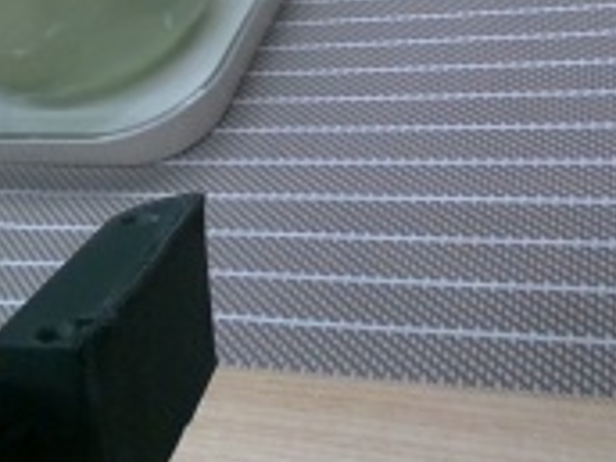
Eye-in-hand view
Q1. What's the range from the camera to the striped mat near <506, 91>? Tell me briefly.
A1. In this image, the depth of the striped mat near <506, 91> is roughly 8 in.

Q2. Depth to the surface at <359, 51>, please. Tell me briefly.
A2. Seen from the camera, the surface at <359, 51> lies at a depth of 9 in.

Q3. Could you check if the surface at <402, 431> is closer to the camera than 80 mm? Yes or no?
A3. no

